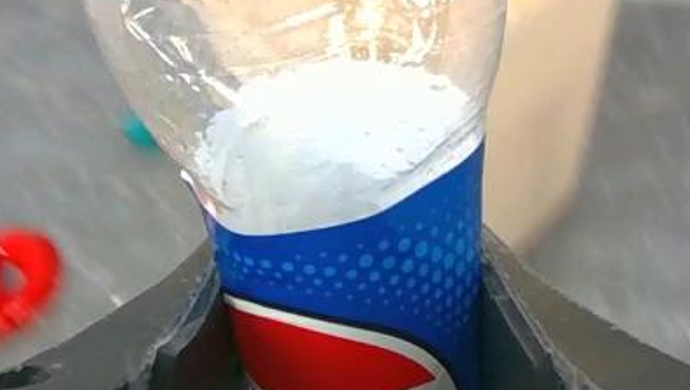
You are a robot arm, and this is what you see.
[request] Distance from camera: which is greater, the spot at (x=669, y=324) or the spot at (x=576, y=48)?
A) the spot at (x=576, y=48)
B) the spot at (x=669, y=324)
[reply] B) the spot at (x=669, y=324)
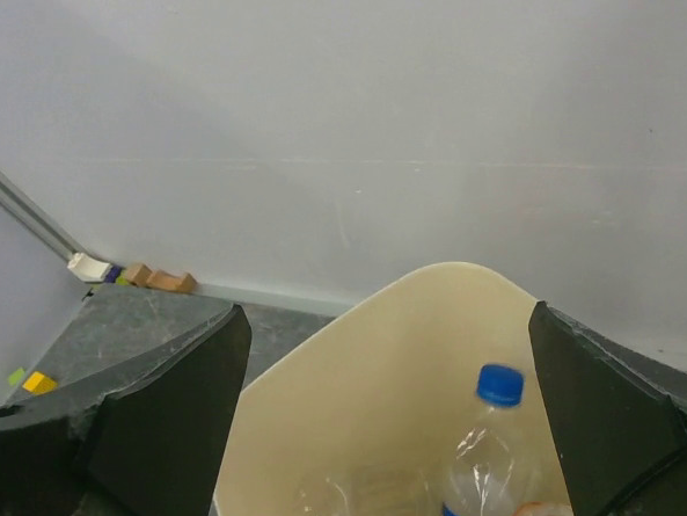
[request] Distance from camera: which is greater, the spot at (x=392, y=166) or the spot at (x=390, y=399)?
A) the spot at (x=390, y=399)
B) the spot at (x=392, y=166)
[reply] B) the spot at (x=392, y=166)
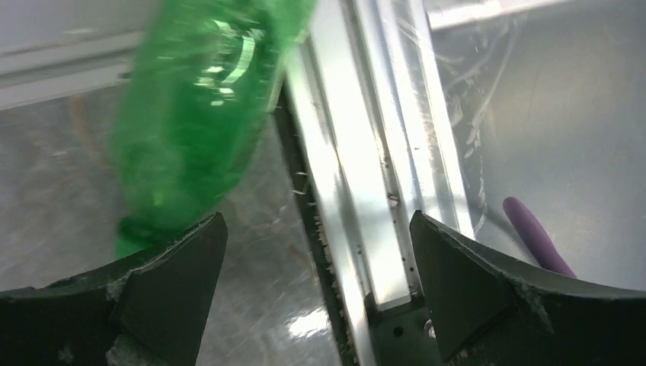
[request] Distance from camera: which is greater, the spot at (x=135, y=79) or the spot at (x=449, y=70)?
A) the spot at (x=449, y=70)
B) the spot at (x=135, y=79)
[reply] A) the spot at (x=449, y=70)
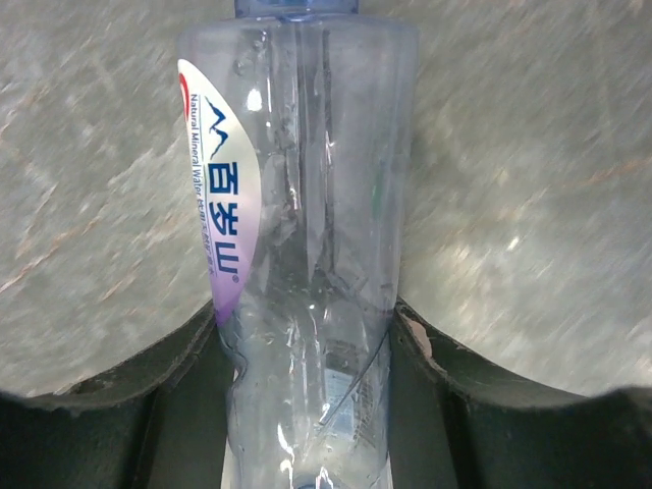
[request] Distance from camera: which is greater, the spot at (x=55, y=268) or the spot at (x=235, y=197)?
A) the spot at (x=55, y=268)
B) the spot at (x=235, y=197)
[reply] A) the spot at (x=55, y=268)
